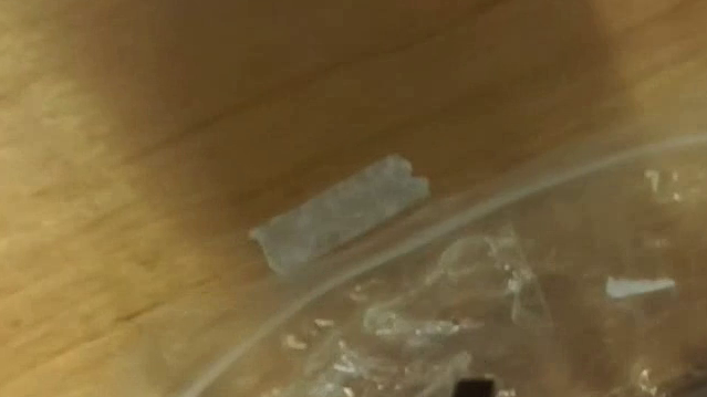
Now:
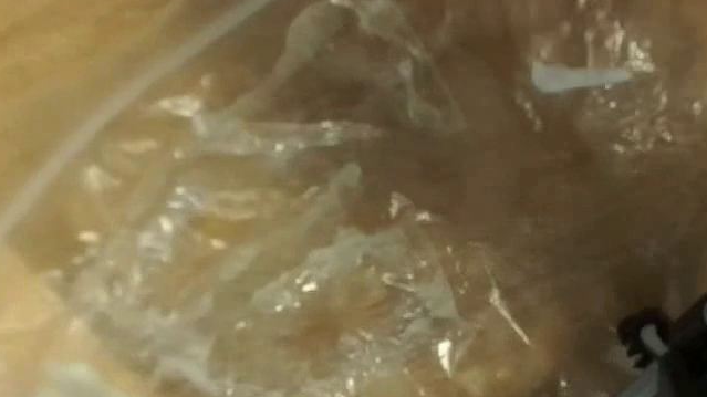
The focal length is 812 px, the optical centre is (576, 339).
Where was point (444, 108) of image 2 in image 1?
[542, 310]
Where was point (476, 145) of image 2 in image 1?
[564, 337]
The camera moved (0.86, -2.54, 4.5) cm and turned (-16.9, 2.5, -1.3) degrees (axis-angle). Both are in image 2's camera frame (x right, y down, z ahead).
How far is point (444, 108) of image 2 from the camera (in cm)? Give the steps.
In image 1: (542, 310)
Lens distortion: small
With the camera's turn undone = (542, 310) rotated by (16.9, -2.5, 1.3) degrees = (507, 59)
Disparity in x = 507 − 444 = 63 px
Pixels from centre = 507 − 576 = -69 px
Depth = (focal length × move right − pixels from centre × move ahead) ÷ disparity = (812 × 0.86 − (-69) × 4.5) ÷ 63 = (698.32 − (-310.5)) ÷ 63 = 1008.82 ÷ 63 = 16.0 cm
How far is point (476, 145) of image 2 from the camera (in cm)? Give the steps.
In image 1: (564, 337)
Lens distortion: small
With the camera's turn undone = (564, 337) rotated by (16.9, -2.5, 1.3) degrees = (530, 89)
Disparity in y = 89 − 145 = -56 px
Pixels from centre = 89 − 339 = -250 px
Depth = (focal length × move down − pixels from centre × move ahead) ÷ disparity = (812 × (-2.54) − (-250) × 4.5) ÷ (-56) = (-2062.48 − (-1125)) ÷ (-56) = -937.48 ÷ (-56) = 16.7 cm
